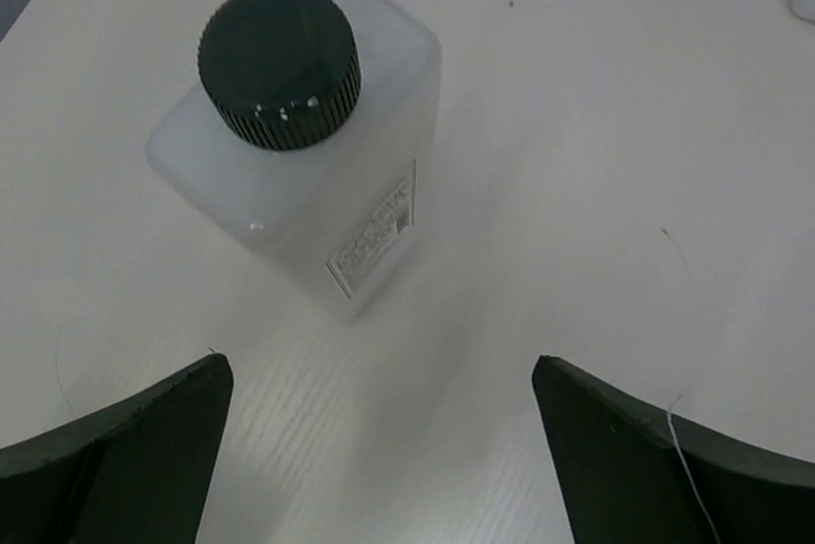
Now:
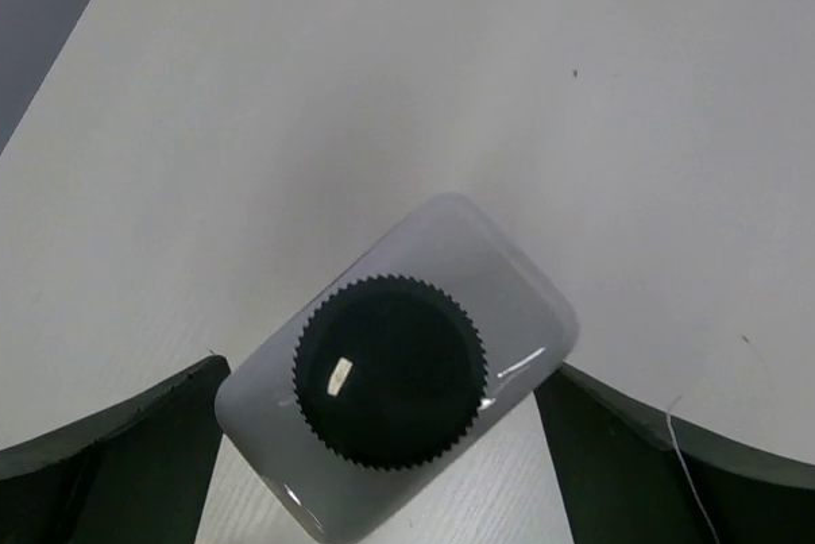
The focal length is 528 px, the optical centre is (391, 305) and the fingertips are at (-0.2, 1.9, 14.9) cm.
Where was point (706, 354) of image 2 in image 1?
[630, 246]
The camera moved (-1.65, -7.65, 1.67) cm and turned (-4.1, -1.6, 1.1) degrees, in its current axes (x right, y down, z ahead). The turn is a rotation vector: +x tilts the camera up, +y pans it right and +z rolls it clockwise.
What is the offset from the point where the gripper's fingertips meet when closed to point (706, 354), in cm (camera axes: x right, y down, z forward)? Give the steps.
In image 1: (630, 246)
Lens distortion: small
Corrected for the turn = (630, 246) rotated by (4.1, 1.6, -1.1) degrees = (649, 201)
Disparity in y = 201 - 354 = -153 px
Pixels from centre = 201 - 305 = -104 px
Depth = (focal length * move down - pixels from centre * move ahead) / disparity = (528 * (-7.65) - (-104) * 1.67) / (-153) = (-4039.2 - (-173.68)) / (-153) = -3865.52 / (-153) = 25.3 cm
Right of the camera ~ 15.3 cm
Down from the camera ~ 2.3 cm
Offset = (right, down, depth) - fingertips = (15.3, 2.3, 25.3) - (-0.2, 1.9, 14.9) = (15.5, 0.4, 10.4) cm
Between the fingers? no
